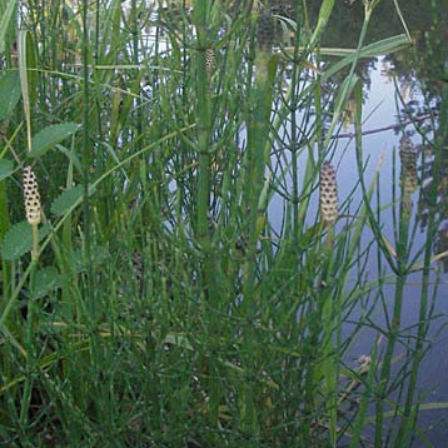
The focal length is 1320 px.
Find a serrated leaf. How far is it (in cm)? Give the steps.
Pixel: (51, 137)
Endpoints: (29, 154), (78, 124)
Span in the image = √((78 − 29)² + (154 − 124)²) = 57 px
Real span ≈ 2.7 cm
Depth = focal length × real span ÷ span in the image = 1320 × 2.7 ÷ 57 = 62.5 cm
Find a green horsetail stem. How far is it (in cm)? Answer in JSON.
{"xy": [203, 48], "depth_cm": 50.2}
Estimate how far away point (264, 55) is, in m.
0.514
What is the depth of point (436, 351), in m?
0.796
